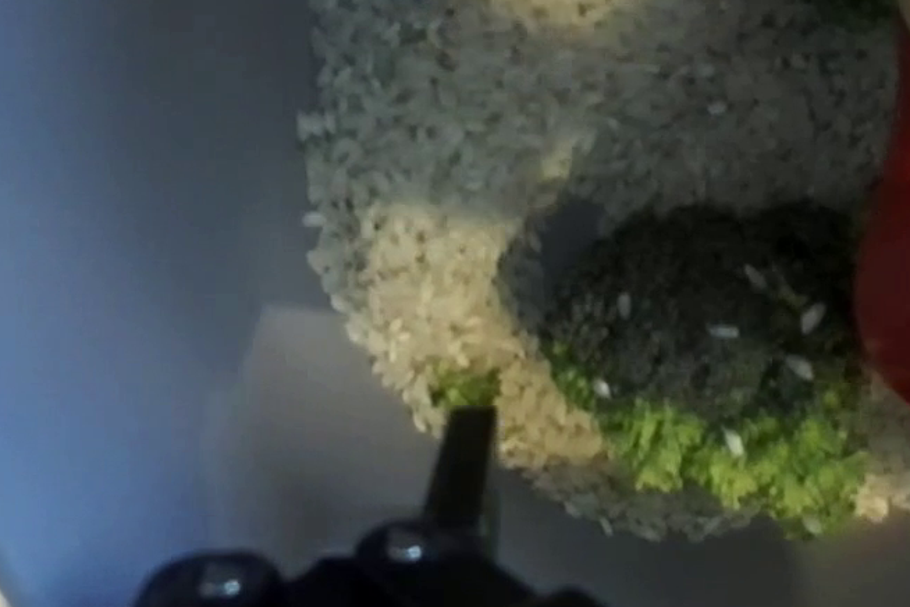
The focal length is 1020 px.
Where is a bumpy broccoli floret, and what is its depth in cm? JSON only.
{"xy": [699, 339], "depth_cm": 17.5}
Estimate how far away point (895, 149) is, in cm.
14.1
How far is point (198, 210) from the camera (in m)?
0.153
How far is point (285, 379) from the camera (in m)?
0.174
